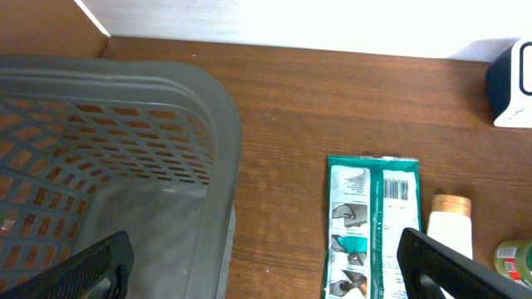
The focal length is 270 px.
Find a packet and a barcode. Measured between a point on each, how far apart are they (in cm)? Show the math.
Packet: at (374, 183), depth: about 42.4 cm
Barcode: at (396, 186), depth: about 41.8 cm
Gap across the image: about 3.2 cm
Depth gap = 42.4 - 41.8 = 0.6 cm
Total distance = sqrt(gap across the image^2 + depth gap^2) = sqrt(3.2^2 + 0.6^2) = 3.3 cm
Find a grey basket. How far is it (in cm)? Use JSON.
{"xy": [120, 138], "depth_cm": 29.6}
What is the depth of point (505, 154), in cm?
44.9
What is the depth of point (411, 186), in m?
0.416
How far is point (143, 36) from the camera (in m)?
0.598
